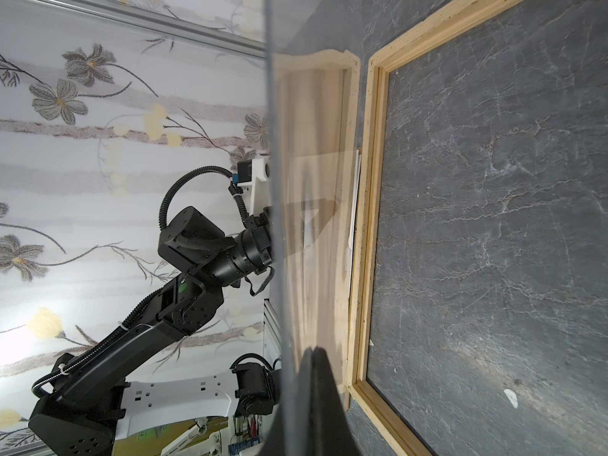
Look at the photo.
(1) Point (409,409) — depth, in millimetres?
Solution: 306 millimeters
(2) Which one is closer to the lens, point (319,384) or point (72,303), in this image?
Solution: point (319,384)
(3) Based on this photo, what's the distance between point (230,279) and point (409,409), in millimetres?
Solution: 280 millimeters
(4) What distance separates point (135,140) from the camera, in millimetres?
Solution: 680 millimeters
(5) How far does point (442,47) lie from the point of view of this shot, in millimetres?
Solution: 249 millimeters
